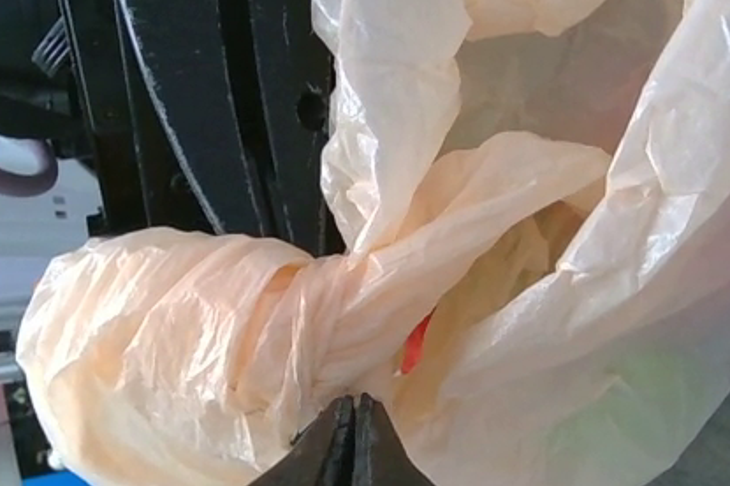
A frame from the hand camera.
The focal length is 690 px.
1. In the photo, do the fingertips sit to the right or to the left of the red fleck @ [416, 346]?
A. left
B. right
A
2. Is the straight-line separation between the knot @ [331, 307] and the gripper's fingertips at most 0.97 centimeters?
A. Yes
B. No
B
